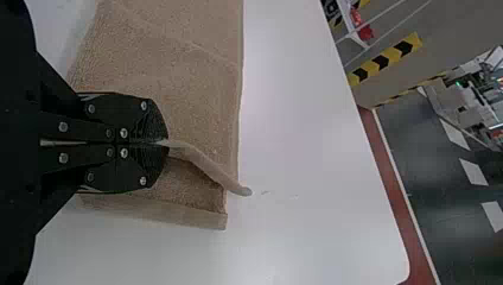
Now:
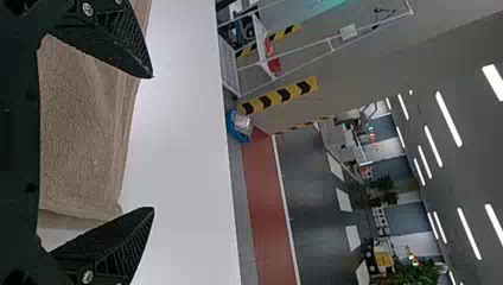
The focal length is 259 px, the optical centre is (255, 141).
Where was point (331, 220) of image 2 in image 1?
[461, 197]
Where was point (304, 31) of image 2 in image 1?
out of view
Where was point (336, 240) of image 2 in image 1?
[472, 219]
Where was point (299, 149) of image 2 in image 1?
[405, 119]
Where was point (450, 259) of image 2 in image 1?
out of view
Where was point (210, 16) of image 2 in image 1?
out of view
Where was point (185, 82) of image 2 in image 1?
[311, 56]
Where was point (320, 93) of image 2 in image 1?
[426, 49]
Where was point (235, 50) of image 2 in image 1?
hidden
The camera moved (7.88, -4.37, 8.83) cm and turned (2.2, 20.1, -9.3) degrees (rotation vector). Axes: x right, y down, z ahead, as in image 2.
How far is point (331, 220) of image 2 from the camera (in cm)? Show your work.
In image 1: (461, 197)
Lens distortion: small
With the camera's turn undone = (461, 197) rotated by (-2.2, -20.1, 9.3) degrees = (333, 218)
Disparity in x = 333 - 331 = 2 px, too small to triangulate
Depth ≈ 506.4 cm
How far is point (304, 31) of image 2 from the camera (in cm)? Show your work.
In image 1: out of view, so can't triangulate
Depth ≈ 239.7 cm
